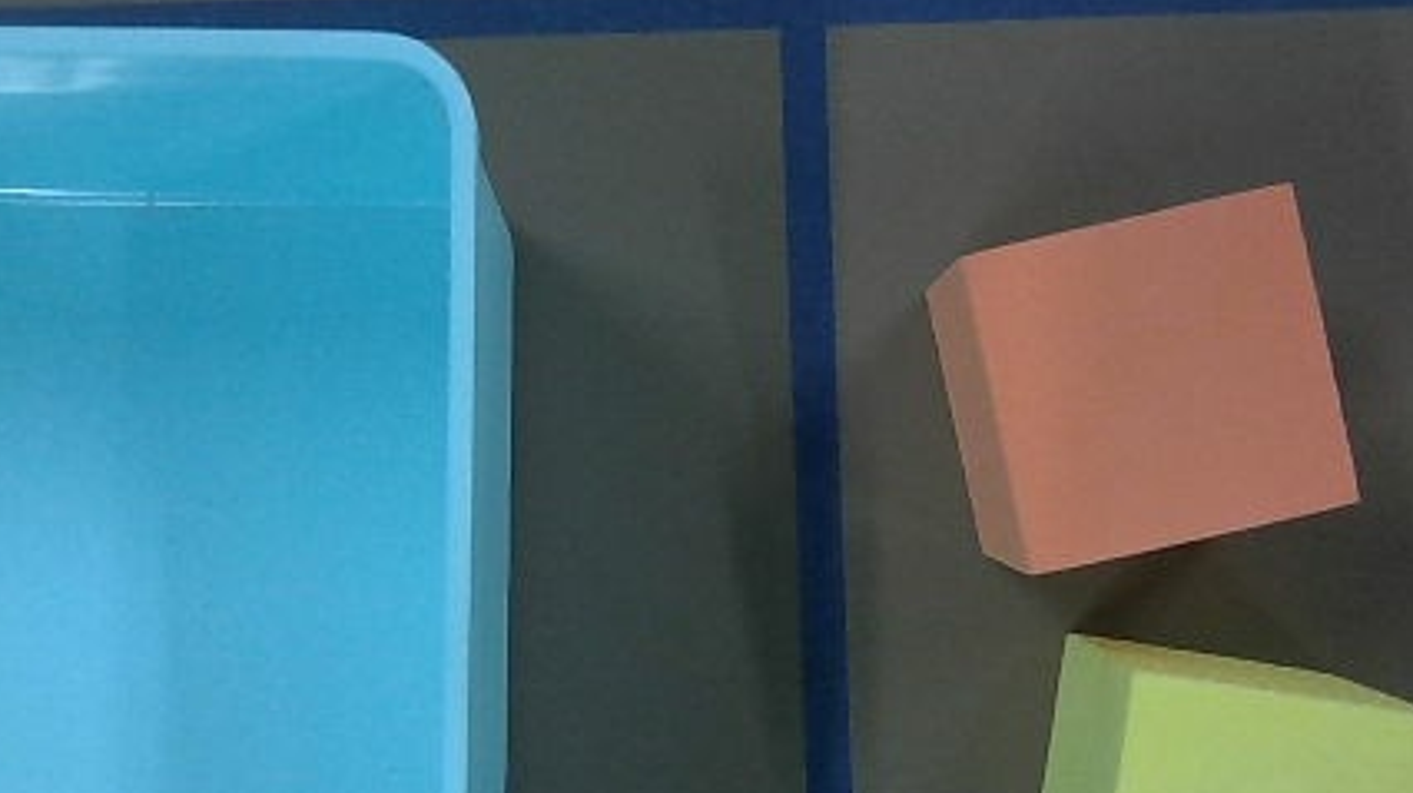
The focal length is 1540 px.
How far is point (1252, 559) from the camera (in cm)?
34.0
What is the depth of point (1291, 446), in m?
0.283
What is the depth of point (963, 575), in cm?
33.9
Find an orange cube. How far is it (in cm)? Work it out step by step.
Position in the image: (1136, 363)
Edge pixels: (1105, 223), (1176, 543)
Span in the image = √((1176 − 1105)² + (543 − 223)²) = 328 px
Real span ≈ 6.0 cm
Distance = focal length × real span ÷ span in the image = 1540 × 6.0 ÷ 328 = 28.2 cm
